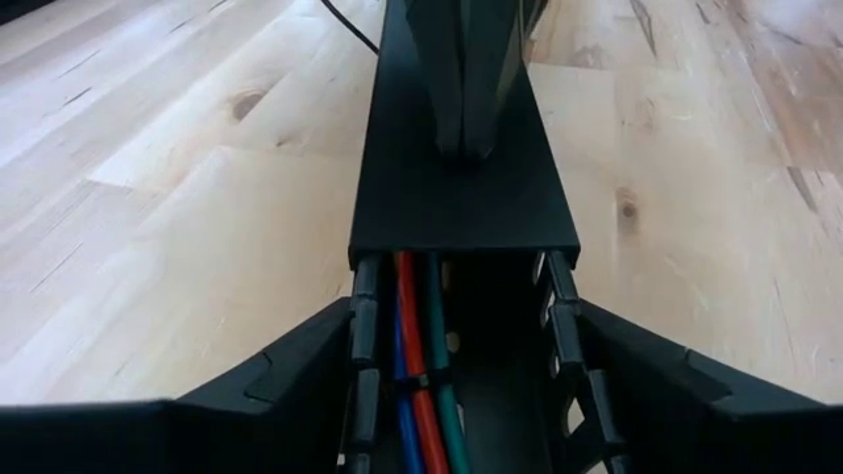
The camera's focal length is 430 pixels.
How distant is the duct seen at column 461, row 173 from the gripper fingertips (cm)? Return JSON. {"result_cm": 3.8}
